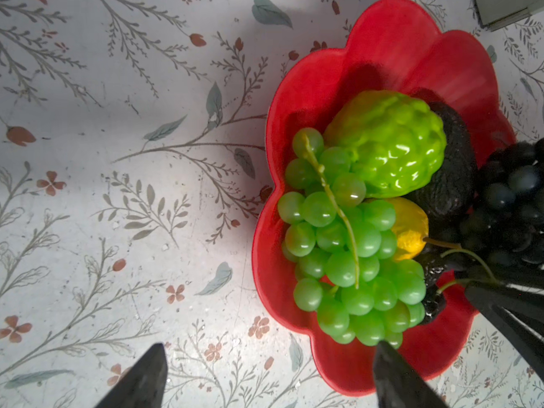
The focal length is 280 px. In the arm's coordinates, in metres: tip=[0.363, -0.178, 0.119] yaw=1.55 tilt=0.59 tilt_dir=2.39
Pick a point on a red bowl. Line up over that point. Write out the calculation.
Red bowl: at (398, 55)
Spot straight below the gripper: (201, 272)
Error right in the picture ~ 0.138 m
Error up in the picture ~ 0.145 m
Picture right, in the arm's axes = (cos(yaw), sin(yaw)) = (cos(1.55), sin(1.55)) = (0.021, 1.000)
Picture up, in the arm's axes = (-sin(yaw), cos(yaw)) = (-1.000, 0.021)
Move = error right * picture right + error up * picture up = 0.138 * (0.021, 1.000) + 0.145 * (-1.000, 0.021) = (-0.142, 0.141) m
Goal = tip + move = (0.363, -0.178) + (-0.142, 0.141) = (0.221, -0.037) m
Length of the move = sqrt((-0.142)**2 + 0.141**2) = 0.200 m
Lined up before moving (within 0.02 m)? 0.200 >= 0.02, so no
